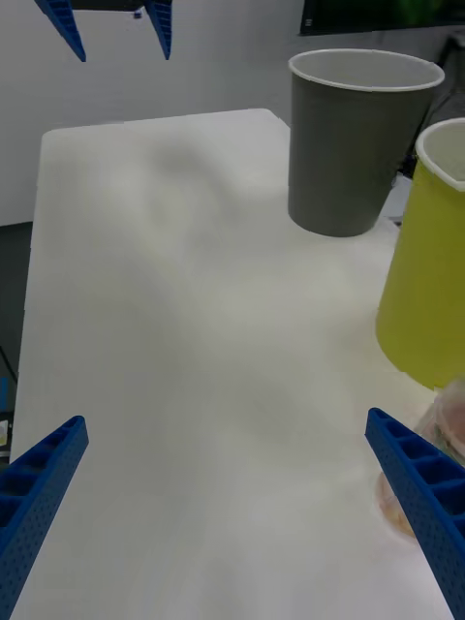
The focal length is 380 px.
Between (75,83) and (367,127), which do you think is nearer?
(367,127)

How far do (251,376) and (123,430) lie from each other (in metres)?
0.15

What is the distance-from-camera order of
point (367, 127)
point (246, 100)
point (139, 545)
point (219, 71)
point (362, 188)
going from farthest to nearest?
point (246, 100) > point (219, 71) > point (362, 188) > point (367, 127) > point (139, 545)

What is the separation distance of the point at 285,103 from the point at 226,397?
78.93 inches

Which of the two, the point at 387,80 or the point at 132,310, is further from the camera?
the point at 387,80

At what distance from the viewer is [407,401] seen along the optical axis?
0.42 metres

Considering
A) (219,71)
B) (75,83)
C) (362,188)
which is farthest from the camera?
(219,71)

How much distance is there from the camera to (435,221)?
322 mm

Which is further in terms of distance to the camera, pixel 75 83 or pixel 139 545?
pixel 75 83

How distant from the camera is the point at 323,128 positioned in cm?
51.8

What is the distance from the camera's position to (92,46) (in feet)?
5.06

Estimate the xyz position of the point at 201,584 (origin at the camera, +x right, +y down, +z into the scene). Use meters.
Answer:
(-0.021, 0.212, 0.295)

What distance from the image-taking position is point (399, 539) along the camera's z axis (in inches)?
12.64

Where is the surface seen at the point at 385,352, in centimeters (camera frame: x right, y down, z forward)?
(19.2, 4.8, 46.6)

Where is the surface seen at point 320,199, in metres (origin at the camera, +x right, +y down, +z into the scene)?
(0.145, -0.180, 0.599)

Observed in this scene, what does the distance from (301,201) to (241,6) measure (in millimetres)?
1491

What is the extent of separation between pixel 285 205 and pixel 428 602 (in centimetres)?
59.9

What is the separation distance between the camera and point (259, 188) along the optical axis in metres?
0.76

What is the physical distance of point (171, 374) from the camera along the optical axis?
438 mm

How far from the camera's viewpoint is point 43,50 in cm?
149.9

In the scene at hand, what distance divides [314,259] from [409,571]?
41.6 cm

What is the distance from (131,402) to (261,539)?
186 millimetres

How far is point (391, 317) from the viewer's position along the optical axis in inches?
16.95
